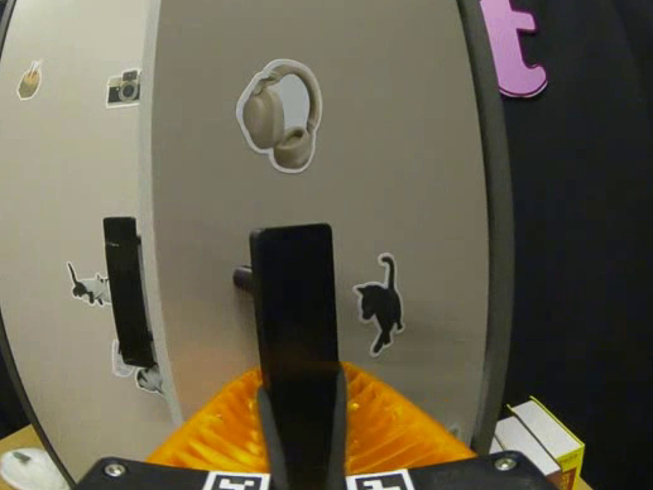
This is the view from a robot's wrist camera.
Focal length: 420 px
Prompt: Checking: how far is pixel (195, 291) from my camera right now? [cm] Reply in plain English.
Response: Pixel (195, 291) is at a depth of 15.8 cm.

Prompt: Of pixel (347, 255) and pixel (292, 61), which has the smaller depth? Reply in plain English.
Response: Of pixel (347, 255) and pixel (292, 61), the camera is closer to pixel (292, 61).

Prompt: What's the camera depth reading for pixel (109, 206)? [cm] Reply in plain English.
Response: The distance from the camera to pixel (109, 206) is 32.6 cm.

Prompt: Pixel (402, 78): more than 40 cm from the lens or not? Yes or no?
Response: No

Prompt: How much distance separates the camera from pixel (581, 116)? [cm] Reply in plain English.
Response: Pixel (581, 116) sits 75.6 cm from the camera.

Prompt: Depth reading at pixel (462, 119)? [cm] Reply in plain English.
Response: Pixel (462, 119) appears at a camera distance of 27.2 cm.

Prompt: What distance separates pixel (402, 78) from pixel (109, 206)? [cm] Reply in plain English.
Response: The real-world distance between pixel (402, 78) and pixel (109, 206) is approximately 27.6 cm.

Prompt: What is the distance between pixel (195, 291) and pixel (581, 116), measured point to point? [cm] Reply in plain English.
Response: From pixel (195, 291) to pixel (581, 116) it is 94.4 cm.

